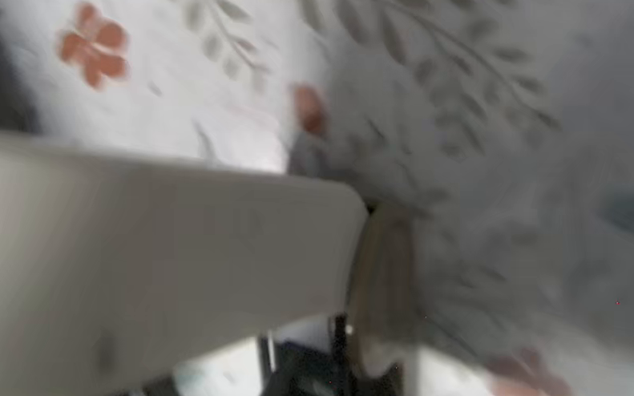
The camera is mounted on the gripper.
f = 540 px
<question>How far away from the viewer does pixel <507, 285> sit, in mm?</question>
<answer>101 mm.</answer>
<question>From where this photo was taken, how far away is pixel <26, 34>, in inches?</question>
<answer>4.5 in.</answer>
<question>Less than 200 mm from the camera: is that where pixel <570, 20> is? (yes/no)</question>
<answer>Yes.</answer>
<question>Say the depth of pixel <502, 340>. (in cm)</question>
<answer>10.6 cm.</answer>
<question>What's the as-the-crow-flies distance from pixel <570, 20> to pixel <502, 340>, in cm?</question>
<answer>5.6 cm.</answer>
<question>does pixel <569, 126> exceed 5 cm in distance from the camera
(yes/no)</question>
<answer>Yes.</answer>
